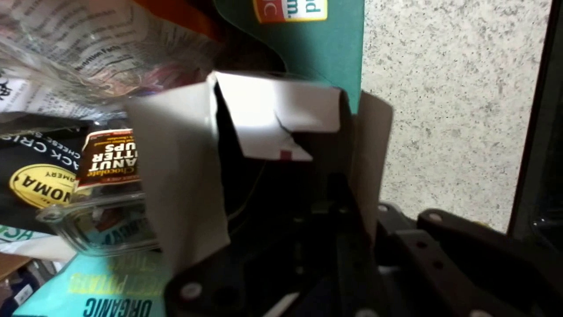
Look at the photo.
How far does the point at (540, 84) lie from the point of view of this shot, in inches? 20.8 in, roughly.
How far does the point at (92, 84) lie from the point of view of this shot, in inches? 11.2 in, roughly.
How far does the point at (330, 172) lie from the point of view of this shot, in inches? 6.6 in, roughly.
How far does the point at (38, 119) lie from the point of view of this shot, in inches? 13.1 in, roughly.
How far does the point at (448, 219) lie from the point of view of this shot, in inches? 4.7 in, roughly.
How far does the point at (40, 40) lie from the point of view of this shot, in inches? 8.9 in, roughly.
